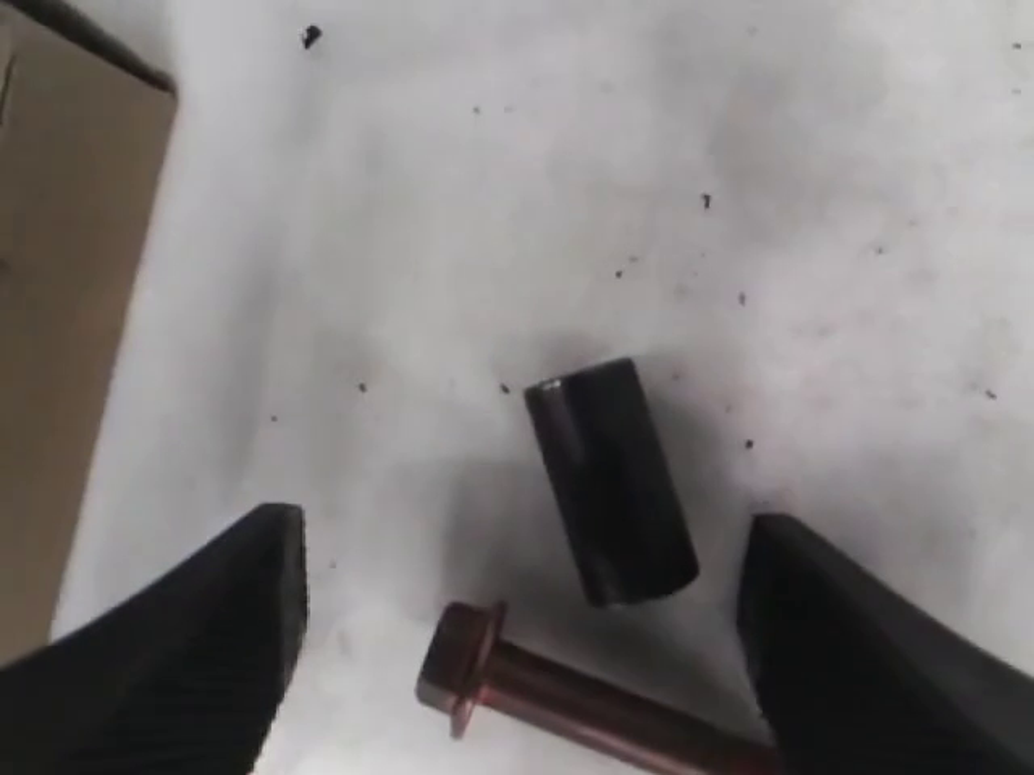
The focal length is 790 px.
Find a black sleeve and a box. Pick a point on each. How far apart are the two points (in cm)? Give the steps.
Black sleeve: at (611, 481), depth ≈ 11.8 cm
Box: at (65, 323), depth ≈ 13.1 cm
Difference in the image plane ≈ 9.1 cm
Depth difference = 13.1 − 11.8 = 1.3 cm
Total distance = √(difference in the image plane² + depth difference²) = √(9.1² + 1.3²) = 9.2 cm
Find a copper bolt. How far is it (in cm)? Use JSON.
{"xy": [556, 696], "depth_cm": 12.2}
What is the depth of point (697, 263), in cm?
13.0
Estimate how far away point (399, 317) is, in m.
0.139
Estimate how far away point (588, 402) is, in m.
0.119
